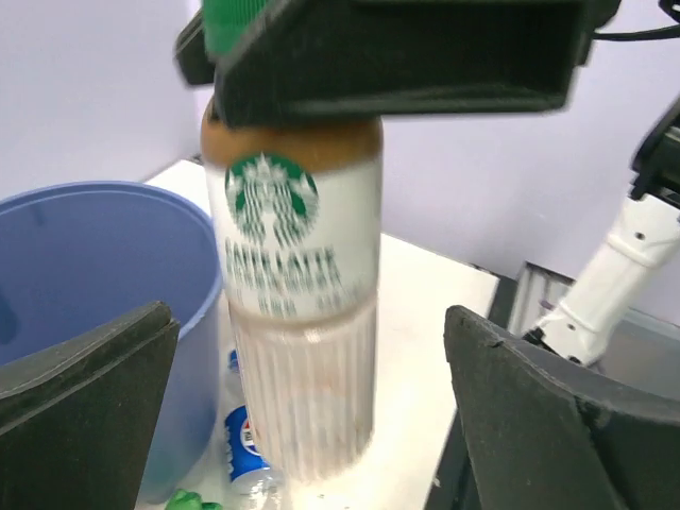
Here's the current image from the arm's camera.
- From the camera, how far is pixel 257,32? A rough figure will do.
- 0.09 metres
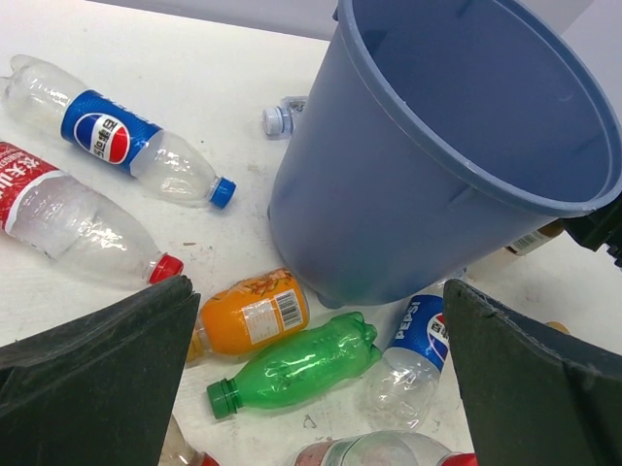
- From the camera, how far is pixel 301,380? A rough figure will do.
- 0.37 metres
